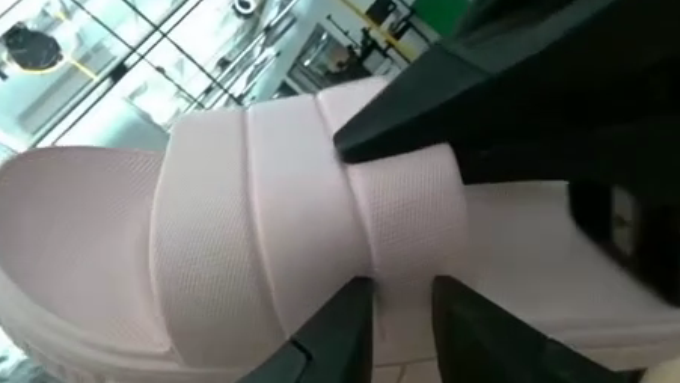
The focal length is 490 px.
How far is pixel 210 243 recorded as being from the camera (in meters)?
0.10

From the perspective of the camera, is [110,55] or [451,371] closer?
[451,371]

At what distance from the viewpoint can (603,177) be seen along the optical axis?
105mm

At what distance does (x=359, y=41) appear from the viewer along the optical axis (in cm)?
555.3

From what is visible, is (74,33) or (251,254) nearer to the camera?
(251,254)

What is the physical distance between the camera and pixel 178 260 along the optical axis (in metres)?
0.10

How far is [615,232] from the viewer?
0.12m

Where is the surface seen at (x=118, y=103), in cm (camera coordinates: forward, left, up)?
(384.5, 172.3, 68.3)

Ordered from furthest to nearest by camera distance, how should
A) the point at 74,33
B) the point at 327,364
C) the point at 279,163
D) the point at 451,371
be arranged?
the point at 74,33 → the point at 279,163 → the point at 451,371 → the point at 327,364

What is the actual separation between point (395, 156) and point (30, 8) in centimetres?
375.1

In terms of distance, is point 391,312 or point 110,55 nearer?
point 391,312

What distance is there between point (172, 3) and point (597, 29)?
169.04 inches

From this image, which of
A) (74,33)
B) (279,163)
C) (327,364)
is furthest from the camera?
(74,33)

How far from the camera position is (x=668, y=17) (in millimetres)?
86

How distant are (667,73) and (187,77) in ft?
14.42

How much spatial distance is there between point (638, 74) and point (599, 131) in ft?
0.04

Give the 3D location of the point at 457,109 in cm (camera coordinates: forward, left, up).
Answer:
(9.6, -2.3, 1.6)

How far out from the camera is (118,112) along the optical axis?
3860 mm

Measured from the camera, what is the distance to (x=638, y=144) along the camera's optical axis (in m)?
0.10

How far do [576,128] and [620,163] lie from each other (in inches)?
0.56

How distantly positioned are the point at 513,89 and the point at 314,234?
0.159 ft

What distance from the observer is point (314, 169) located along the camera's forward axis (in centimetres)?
10.7

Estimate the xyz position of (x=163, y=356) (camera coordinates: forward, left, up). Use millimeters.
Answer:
(108, 39, -37)
